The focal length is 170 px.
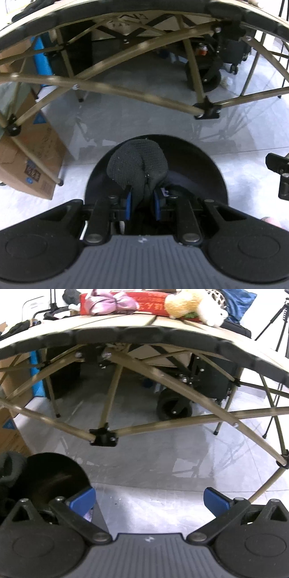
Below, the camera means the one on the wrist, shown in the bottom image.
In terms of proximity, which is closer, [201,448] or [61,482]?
[61,482]

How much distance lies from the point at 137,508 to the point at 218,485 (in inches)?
12.62

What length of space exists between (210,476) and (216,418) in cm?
43.9

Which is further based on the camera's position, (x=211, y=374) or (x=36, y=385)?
(x=36, y=385)

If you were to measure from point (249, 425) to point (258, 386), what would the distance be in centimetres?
55.5

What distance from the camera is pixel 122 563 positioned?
3.9cm

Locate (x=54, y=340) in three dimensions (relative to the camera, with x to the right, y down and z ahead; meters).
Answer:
(-0.064, -0.068, 0.091)

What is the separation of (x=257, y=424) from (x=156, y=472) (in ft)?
2.593

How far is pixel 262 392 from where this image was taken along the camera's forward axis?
121.4 centimetres

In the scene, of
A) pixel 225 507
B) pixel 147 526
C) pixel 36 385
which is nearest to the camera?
pixel 225 507

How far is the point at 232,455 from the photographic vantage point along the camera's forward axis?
683mm

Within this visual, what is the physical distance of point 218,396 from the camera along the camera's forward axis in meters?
0.886

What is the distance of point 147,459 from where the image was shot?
0.638 meters

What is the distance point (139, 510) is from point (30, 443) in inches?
23.46

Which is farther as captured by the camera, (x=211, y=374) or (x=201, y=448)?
(x=211, y=374)

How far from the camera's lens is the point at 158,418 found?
83.4 centimetres

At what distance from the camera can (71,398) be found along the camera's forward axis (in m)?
0.935

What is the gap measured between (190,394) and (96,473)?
0.487 m

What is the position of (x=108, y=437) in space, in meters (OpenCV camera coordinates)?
(-0.060, 0.006, 0.271)

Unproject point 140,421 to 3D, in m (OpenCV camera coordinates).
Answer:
(-0.021, -0.059, 0.805)

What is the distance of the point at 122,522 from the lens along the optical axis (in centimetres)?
45.0

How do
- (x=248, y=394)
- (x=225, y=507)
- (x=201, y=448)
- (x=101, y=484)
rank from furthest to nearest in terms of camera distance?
1. (x=248, y=394)
2. (x=201, y=448)
3. (x=101, y=484)
4. (x=225, y=507)

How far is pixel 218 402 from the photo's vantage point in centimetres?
93.0
